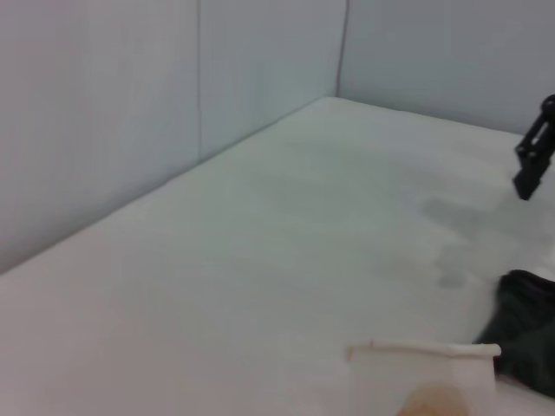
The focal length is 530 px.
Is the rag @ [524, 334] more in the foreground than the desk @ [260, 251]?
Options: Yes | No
Yes
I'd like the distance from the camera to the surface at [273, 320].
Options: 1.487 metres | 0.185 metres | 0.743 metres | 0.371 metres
0.371 metres
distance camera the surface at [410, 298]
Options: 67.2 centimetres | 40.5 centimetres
40.5 centimetres
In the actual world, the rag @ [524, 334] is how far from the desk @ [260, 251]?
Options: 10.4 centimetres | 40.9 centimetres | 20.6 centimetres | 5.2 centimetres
20.6 centimetres
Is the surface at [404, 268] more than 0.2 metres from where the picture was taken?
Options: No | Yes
Yes
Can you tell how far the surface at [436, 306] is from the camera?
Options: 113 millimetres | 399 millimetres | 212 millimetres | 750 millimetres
399 millimetres
